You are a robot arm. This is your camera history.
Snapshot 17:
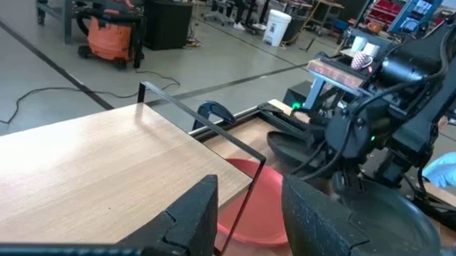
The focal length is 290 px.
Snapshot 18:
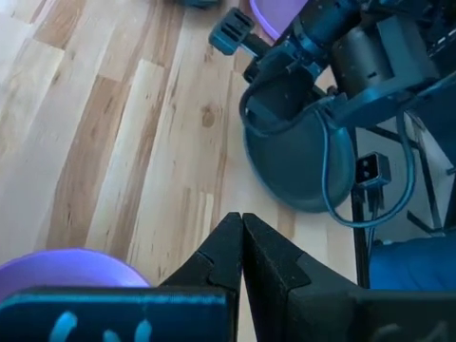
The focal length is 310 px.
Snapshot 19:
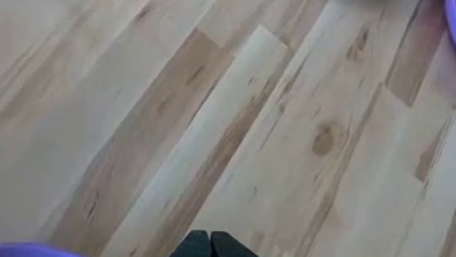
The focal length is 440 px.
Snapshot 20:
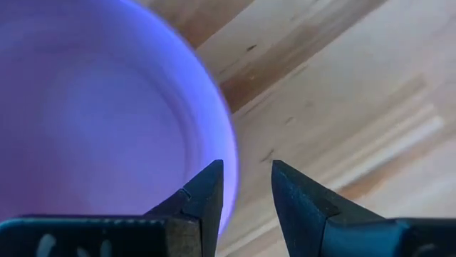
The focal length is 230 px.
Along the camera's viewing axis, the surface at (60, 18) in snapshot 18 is 0.39 meters out.
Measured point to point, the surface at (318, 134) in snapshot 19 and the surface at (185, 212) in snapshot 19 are 0.15 meters apart.
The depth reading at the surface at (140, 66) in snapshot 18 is 0.41 meters.
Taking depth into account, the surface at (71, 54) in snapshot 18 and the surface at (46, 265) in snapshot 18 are 0.26 meters apart.
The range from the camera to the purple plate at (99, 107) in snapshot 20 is 0.14 meters.
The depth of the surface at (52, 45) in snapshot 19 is 0.33 meters.
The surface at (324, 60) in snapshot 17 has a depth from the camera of 1.81 meters.
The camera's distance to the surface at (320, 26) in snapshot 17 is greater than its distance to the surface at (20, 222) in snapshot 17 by 4.90 meters.
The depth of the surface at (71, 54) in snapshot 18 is 0.38 meters.
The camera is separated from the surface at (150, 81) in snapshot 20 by 0.13 meters.
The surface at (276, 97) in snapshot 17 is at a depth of 3.29 meters.
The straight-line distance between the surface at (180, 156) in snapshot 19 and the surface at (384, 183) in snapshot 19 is 0.20 meters.
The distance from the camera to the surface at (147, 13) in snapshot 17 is 3.33 meters.
